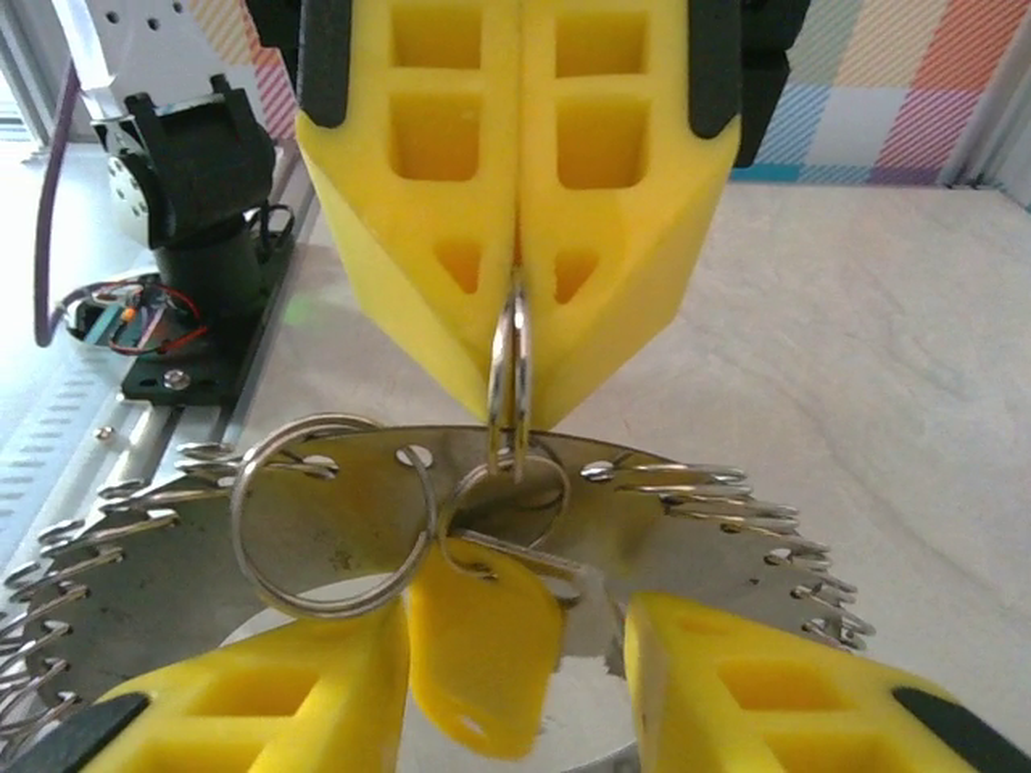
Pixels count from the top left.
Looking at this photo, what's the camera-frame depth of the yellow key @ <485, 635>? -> About 92 millimetres.
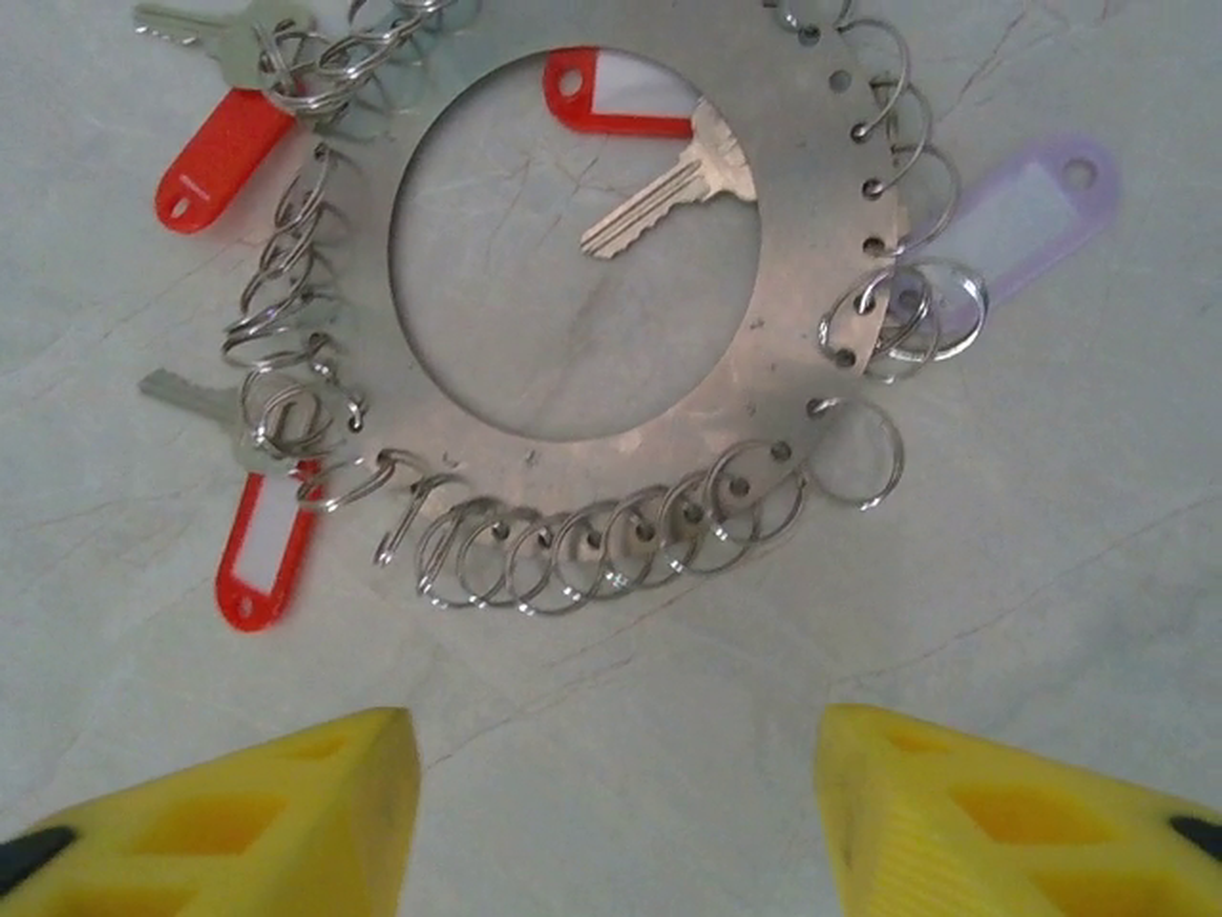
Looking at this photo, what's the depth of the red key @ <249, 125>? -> About 182 millimetres.
